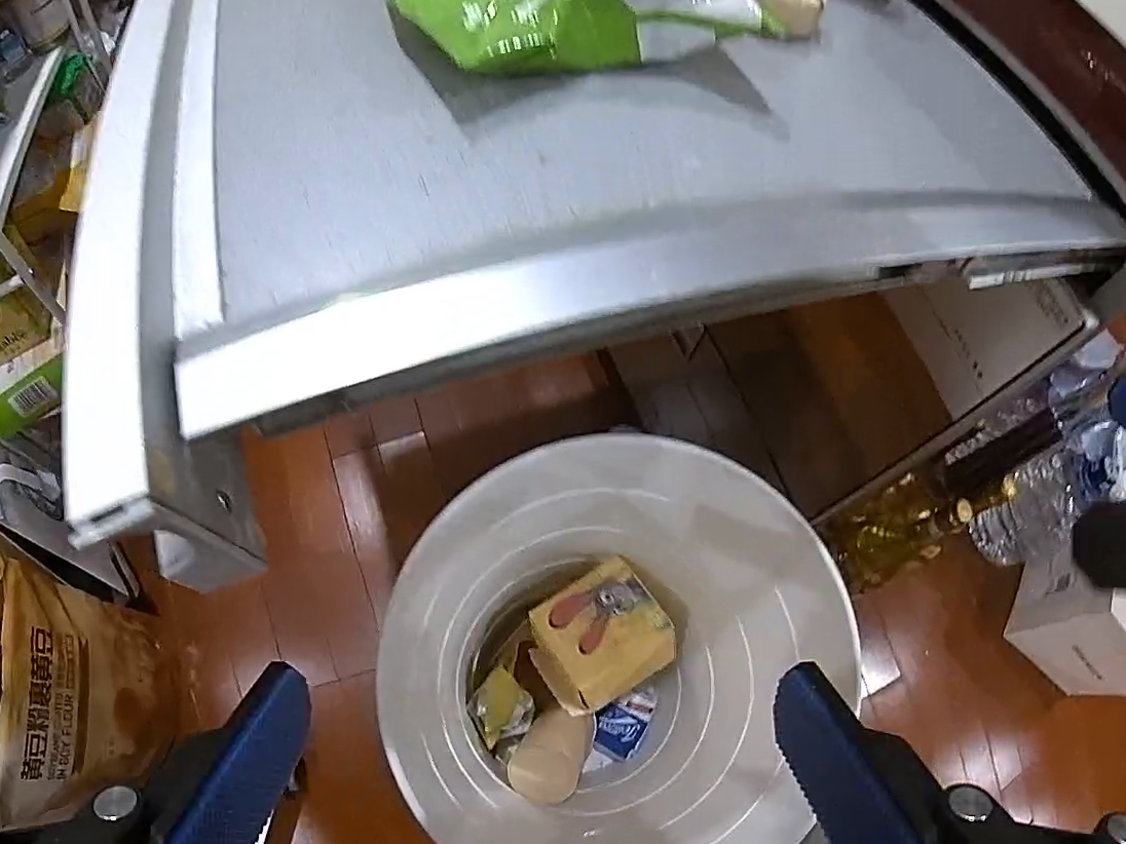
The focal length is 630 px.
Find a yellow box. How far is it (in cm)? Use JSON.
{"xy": [604, 635], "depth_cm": 46.1}
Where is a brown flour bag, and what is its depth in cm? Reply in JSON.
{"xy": [90, 690], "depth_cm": 53.5}
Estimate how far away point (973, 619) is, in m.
0.882
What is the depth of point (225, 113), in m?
0.144
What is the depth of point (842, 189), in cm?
14.9
